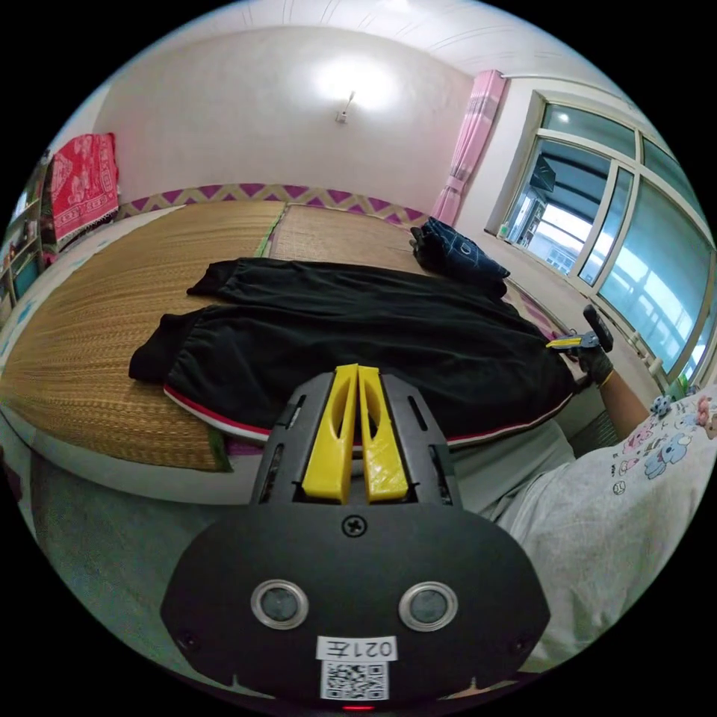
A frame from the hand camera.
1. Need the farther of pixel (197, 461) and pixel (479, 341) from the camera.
Pixel (479, 341)
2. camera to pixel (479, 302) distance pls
0.604 m
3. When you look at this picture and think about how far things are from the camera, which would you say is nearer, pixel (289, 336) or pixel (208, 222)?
Pixel (289, 336)
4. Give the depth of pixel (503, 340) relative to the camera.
0.453 m
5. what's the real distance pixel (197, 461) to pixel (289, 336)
0.200 m
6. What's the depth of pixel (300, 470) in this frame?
0.065 m
